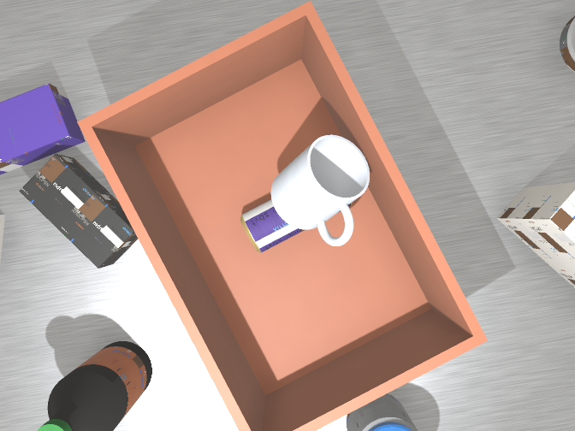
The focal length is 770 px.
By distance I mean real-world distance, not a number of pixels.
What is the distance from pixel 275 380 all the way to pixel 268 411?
9.2 cm

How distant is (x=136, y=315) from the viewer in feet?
3.21

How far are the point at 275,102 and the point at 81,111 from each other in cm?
24.8

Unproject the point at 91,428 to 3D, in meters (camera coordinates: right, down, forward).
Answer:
(-0.192, 0.209, 0.751)

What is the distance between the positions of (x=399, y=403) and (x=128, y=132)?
1.523 ft

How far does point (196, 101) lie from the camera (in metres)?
0.90

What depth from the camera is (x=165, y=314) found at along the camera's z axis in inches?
38.52

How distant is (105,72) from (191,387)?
41.7cm

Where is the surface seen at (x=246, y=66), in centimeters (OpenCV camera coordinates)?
(-4.5, -16.6, 85.0)

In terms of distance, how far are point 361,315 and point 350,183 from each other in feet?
0.64

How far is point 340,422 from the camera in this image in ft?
3.21

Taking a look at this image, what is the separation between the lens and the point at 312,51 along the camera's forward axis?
33.13 inches

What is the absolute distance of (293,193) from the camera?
2.764 feet

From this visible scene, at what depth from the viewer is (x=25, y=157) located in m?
0.93

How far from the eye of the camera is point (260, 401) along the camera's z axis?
912 mm

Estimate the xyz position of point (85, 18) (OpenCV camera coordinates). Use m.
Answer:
(-0.256, -0.251, 0.977)

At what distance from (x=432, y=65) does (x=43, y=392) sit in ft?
2.13

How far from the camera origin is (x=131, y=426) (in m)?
0.98
